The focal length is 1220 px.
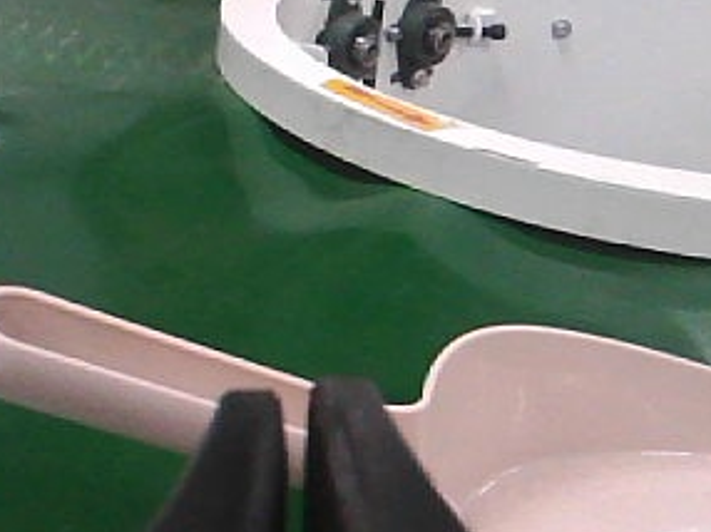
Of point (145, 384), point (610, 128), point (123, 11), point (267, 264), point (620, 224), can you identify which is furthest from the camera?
point (610, 128)

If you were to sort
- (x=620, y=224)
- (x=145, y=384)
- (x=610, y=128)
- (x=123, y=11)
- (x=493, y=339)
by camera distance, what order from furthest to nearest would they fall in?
(x=610, y=128) > (x=123, y=11) > (x=620, y=224) > (x=493, y=339) > (x=145, y=384)

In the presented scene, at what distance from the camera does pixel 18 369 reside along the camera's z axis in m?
0.285

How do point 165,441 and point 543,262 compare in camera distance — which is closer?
point 165,441

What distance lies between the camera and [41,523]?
1.235 ft

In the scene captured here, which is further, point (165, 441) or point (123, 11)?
point (123, 11)

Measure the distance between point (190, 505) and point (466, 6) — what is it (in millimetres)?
1053

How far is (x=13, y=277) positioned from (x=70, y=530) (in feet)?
0.558

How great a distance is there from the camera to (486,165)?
2.060ft

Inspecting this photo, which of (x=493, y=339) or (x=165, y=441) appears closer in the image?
(x=165, y=441)

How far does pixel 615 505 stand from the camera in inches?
16.57

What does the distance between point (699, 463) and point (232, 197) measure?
0.273 meters

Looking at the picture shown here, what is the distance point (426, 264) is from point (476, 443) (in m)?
0.187

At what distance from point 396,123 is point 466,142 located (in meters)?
0.039

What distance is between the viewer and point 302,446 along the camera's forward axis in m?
0.301

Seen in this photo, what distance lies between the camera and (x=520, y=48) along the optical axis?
1.145 meters

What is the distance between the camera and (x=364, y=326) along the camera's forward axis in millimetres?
518

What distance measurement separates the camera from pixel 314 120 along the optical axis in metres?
0.685

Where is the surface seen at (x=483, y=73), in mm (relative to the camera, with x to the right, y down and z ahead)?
(118, -179, 1137)

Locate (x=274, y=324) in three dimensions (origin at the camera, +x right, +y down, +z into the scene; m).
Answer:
(-0.034, 0.024, 0.510)

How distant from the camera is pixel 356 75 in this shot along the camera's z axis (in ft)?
3.298

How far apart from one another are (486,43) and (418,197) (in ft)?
1.675

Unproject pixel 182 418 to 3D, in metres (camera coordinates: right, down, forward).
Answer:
(-0.042, 0.037, 0.298)
